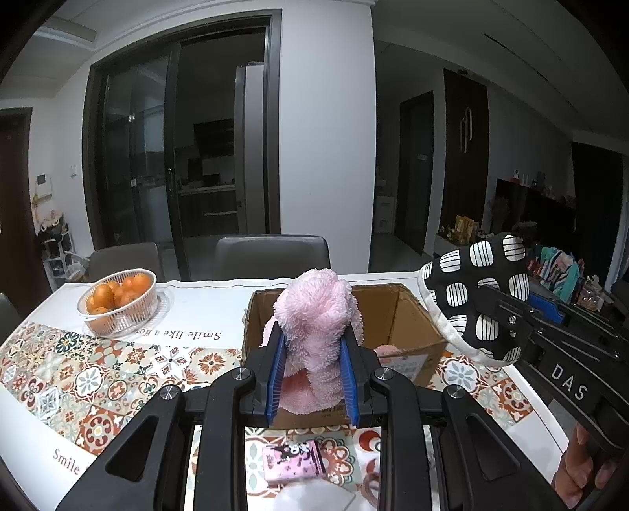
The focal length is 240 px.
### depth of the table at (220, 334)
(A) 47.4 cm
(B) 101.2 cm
A

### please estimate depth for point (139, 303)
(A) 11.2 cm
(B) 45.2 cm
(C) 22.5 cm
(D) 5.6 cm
B

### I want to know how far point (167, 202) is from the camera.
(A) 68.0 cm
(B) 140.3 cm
B

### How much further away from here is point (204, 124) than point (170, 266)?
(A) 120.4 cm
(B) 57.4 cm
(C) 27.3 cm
A

